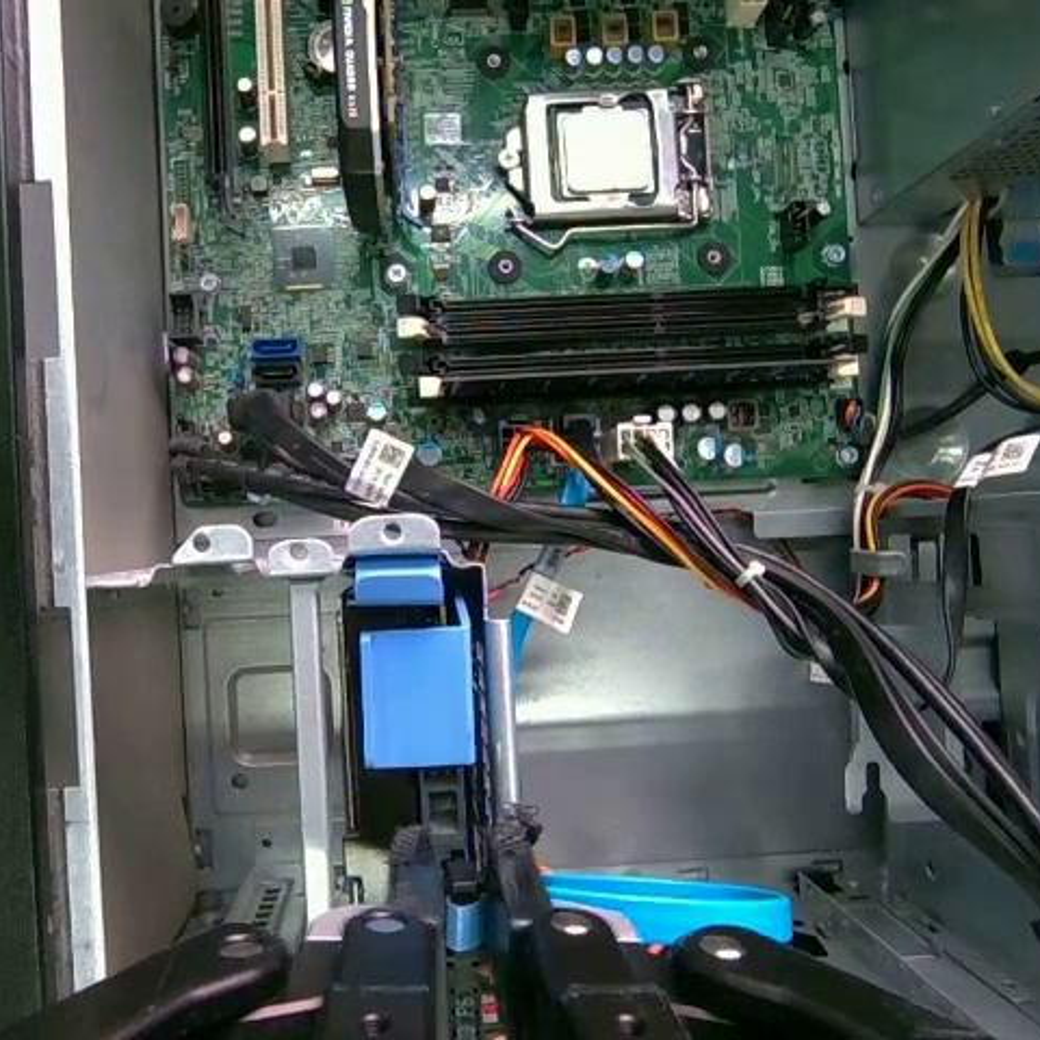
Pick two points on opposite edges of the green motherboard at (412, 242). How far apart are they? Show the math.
True span ≈ 24.2 cm
Edge pixels: (170, 242), (848, 242)
Apparent span = 848 - 170 = 678 px
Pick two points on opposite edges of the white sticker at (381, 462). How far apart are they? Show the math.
True span ≈ 1.9 cm
Edge pixels: (364, 501), (393, 438)
Apparent span = √((393 - 364)² + (501 - 438)²) = 69 px
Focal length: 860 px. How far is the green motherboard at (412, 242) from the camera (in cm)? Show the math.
Depth = focal length × true span / apparent span = 860 × 24.2 / 678 = 30.7 cm
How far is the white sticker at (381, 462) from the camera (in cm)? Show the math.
Depth = focal length × true span / apparent span = 860 × 1.9 / 69 = 23.7 cm
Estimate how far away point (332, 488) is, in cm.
24.1
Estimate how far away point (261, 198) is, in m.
0.30
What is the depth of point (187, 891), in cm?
28.7
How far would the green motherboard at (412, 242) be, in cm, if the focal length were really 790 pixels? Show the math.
Depth = focal length × true span / apparent span = 790 × 24.2 / 678 = 28.2 cm
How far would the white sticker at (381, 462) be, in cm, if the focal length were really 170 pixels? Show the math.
Depth = focal length × true span / apparent span = 170 × 1.9 / 69 = 4.7 cm
